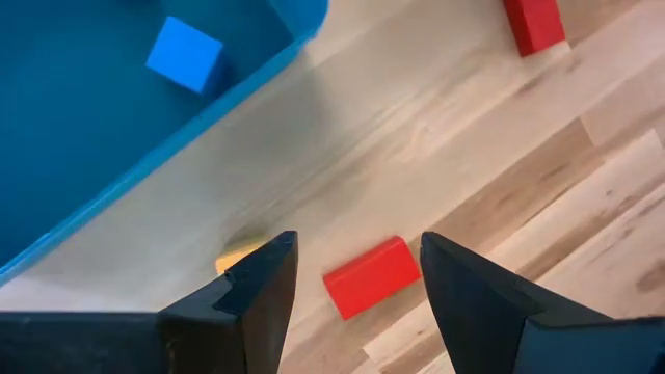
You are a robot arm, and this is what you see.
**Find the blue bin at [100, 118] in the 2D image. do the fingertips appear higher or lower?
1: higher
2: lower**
2: lower

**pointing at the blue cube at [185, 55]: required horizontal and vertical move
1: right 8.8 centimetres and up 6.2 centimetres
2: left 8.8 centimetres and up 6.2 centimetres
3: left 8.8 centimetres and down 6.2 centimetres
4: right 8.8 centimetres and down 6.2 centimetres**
2: left 8.8 centimetres and up 6.2 centimetres

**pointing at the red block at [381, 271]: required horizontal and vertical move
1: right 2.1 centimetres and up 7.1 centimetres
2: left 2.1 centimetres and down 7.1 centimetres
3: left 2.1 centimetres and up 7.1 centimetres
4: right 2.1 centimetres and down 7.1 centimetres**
4: right 2.1 centimetres and down 7.1 centimetres

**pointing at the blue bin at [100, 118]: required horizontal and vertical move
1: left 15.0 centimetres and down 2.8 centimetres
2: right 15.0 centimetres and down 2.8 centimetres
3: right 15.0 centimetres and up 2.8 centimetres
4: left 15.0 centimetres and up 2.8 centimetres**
4: left 15.0 centimetres and up 2.8 centimetres

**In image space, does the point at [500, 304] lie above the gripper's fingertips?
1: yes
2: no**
2: no

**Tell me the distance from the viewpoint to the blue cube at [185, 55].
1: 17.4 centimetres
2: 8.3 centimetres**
1: 17.4 centimetres

